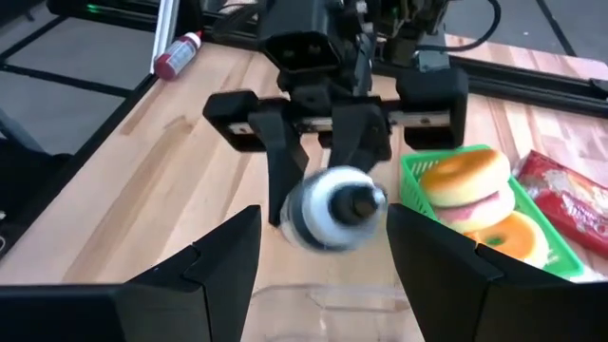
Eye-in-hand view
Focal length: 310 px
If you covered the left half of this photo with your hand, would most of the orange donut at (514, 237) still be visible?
yes
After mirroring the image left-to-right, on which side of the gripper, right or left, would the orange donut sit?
left
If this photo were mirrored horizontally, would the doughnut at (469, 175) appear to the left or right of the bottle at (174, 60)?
left
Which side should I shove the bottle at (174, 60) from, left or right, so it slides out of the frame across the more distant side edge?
left
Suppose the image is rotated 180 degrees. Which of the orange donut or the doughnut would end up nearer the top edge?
the orange donut
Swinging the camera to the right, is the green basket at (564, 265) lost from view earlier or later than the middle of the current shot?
later
